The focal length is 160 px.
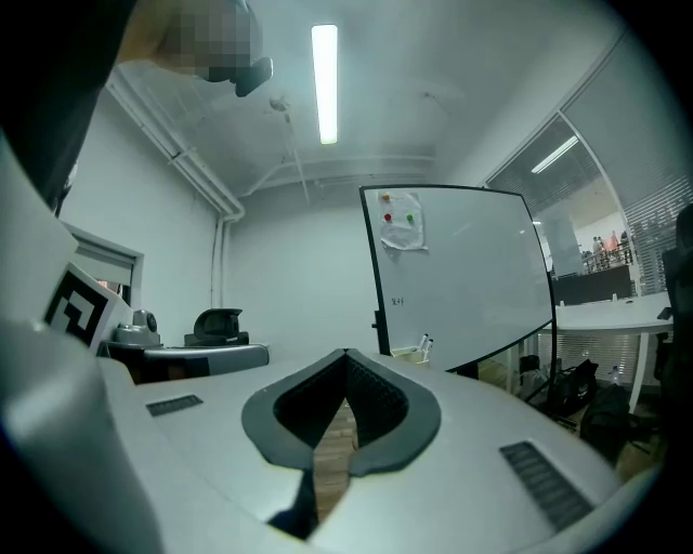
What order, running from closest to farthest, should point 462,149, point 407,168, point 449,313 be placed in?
point 449,313
point 462,149
point 407,168

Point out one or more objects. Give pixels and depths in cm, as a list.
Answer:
- markers (428,344): 52.9 cm

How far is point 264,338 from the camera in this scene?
2136mm

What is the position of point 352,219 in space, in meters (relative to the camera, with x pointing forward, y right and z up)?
(2.570, 0.092, 0.884)

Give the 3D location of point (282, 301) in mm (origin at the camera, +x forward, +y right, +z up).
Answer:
(2257, -938, -405)

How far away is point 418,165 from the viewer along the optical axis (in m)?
2.536

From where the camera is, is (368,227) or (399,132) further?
(399,132)

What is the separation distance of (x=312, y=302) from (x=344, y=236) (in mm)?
1117

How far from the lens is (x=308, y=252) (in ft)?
7.958

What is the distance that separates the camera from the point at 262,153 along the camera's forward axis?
2.029m

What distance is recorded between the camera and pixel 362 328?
2223 millimetres

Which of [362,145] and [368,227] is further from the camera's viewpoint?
[362,145]

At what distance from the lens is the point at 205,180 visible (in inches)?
62.65

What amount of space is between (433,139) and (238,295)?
4.065 m

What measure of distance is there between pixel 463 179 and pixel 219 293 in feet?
13.342

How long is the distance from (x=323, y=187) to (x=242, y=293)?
223.5 centimetres

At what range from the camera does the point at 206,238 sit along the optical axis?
198.4 centimetres

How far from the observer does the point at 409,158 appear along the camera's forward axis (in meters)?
2.363
